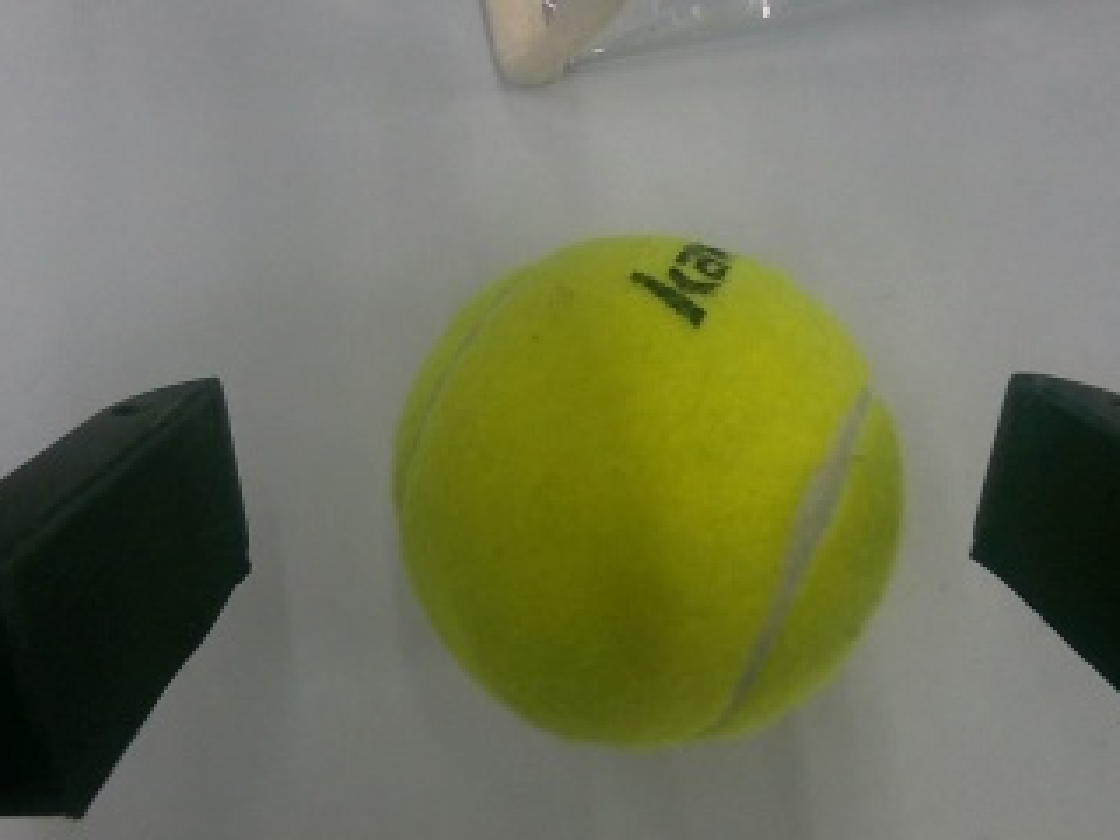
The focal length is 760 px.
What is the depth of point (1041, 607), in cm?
8.2
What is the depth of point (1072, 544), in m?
0.08
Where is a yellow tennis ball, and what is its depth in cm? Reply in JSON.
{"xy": [649, 488], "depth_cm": 7.5}
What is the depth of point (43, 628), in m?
0.06
